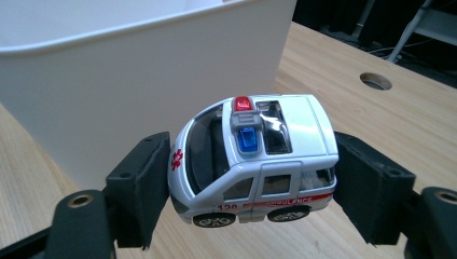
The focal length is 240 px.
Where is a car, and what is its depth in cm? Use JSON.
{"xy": [254, 152], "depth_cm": 7.5}
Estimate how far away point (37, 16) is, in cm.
21.6
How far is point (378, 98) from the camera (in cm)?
34.5
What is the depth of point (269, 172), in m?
0.074
